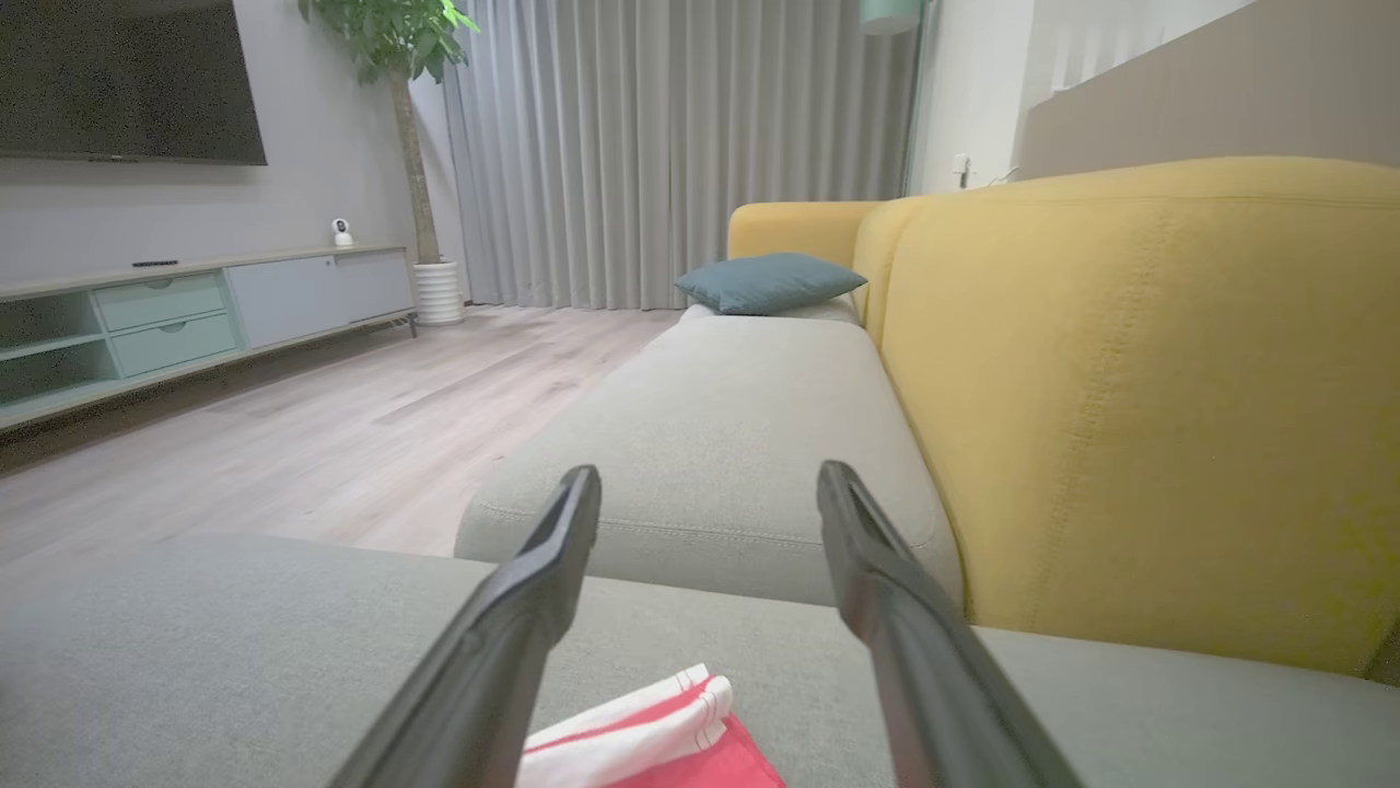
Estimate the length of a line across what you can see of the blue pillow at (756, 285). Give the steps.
Real size ≈ 50.5 cm
Edges: (690, 295), (854, 272)
Apparent size = √((854 - 690)² + (295 - 272)²) = 166 px
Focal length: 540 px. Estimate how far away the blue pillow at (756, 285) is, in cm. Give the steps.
Distance from the camera = focal length × real size / apparent size = 540 × 50.5 / 166 = 164.3 cm
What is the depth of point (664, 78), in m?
3.202
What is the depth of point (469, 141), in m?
3.561
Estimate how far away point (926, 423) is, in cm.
79.1
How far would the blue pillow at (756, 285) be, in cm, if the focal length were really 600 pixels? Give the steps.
Distance from the camera = focal length × real size / apparent size = 600 × 50.5 / 166 = 182.5 cm
